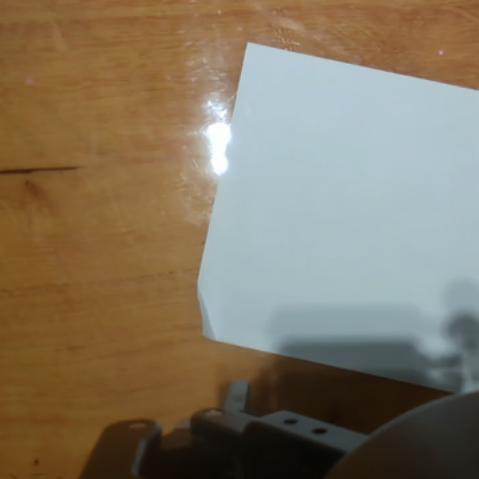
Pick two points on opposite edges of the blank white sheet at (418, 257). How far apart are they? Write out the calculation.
Physical size ≈ 21.0 cm
Edges: (393, 378), (455, 87)
Size in pixels = √((455 - 393)² + (378 - 87)²) = 298 px
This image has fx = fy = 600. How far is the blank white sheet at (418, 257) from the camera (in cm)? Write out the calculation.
Distance from the camera = focal length × physical size / size in pixels = 600 × 21.0 / 298 = 42.3 cm
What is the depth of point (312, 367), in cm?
42.9
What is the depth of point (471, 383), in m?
0.428
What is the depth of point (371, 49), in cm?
42.2
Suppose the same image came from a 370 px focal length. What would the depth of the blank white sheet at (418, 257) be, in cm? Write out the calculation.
Distance from the camera = focal length × physical size / size in pixels = 370 × 21.0 / 298 = 26.1 cm
